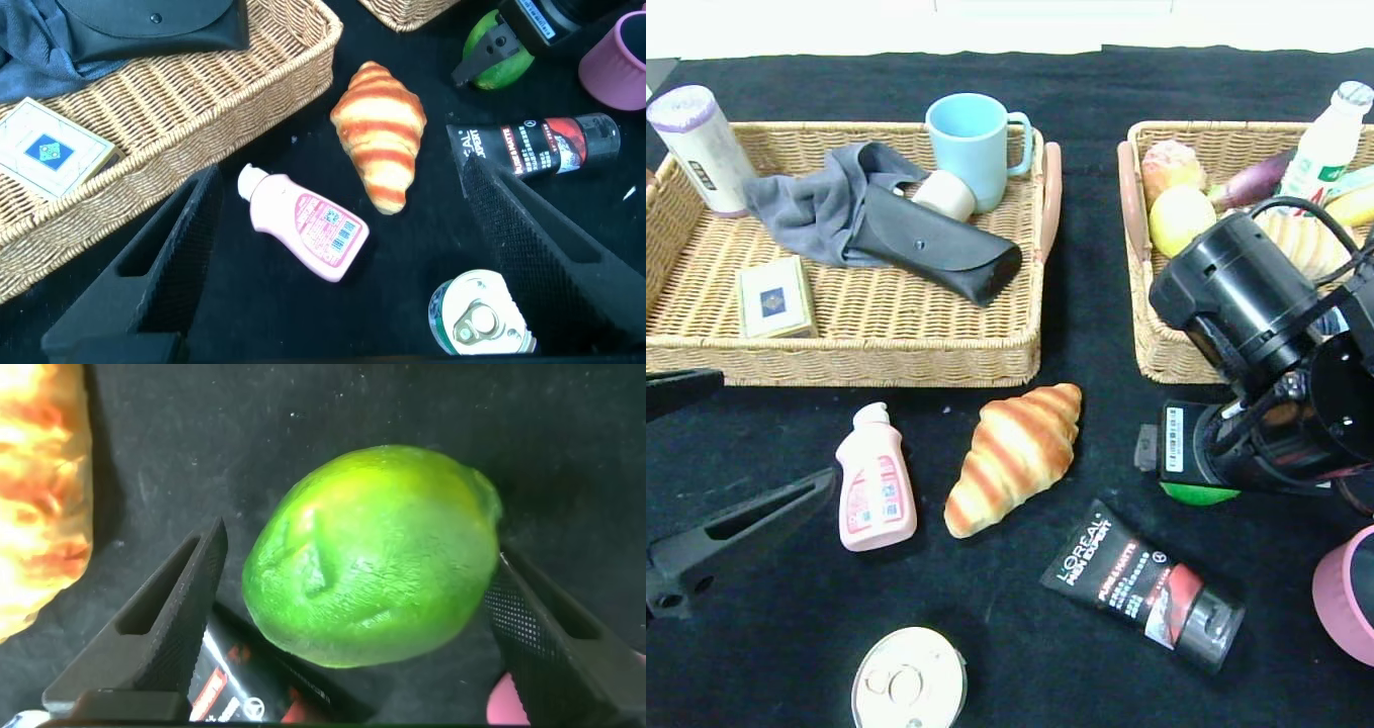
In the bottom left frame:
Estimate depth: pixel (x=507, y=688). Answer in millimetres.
155
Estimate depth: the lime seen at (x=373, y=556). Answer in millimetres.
75
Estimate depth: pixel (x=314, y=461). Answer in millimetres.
123
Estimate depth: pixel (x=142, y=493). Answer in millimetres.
136
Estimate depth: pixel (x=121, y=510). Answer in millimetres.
140
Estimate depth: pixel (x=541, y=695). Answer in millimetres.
81
